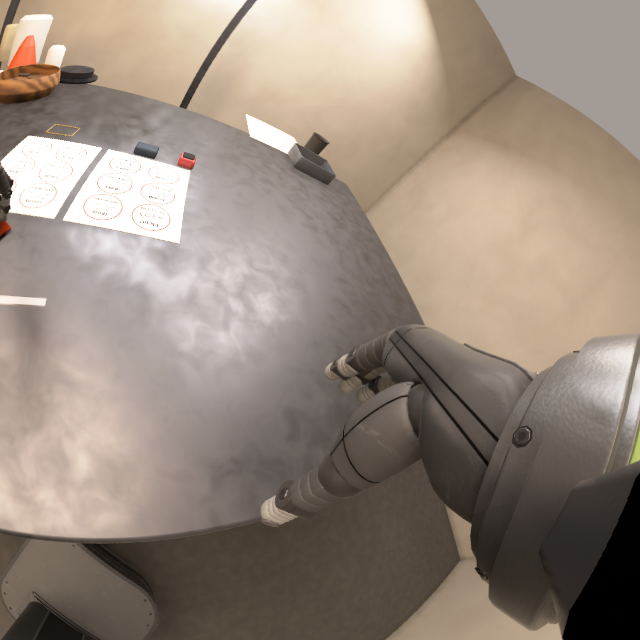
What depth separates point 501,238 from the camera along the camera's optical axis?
1.637m

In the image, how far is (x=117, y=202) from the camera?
0.429 meters

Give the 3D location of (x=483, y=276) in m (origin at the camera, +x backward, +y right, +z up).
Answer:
(-1.741, 1.202, 0.320)

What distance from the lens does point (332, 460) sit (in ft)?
0.269

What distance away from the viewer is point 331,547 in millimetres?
1022

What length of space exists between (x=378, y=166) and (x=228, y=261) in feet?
7.345

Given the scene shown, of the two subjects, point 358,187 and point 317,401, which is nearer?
point 317,401

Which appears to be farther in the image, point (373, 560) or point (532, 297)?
point (532, 297)

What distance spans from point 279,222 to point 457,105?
7.615ft

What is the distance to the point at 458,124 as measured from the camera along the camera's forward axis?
1884mm

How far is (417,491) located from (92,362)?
2.003 m

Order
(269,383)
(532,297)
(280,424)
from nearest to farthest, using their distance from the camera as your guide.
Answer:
(280,424)
(269,383)
(532,297)

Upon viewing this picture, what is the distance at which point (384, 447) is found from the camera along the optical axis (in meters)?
0.070

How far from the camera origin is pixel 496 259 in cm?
166.6

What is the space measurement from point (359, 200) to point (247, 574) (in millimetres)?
2964

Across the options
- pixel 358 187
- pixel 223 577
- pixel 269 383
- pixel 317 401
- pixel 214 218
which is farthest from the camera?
pixel 358 187

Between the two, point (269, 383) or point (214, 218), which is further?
point (214, 218)

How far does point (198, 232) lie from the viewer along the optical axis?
545 millimetres

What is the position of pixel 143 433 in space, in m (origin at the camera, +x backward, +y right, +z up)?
(-0.286, -0.233, -0.150)

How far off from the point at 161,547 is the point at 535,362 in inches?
86.86

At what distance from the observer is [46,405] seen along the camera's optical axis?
0.684 feet

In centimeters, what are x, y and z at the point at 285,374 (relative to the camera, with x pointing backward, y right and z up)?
(-49.6, -6.4, -10.1)

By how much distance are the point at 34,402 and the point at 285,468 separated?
385 millimetres
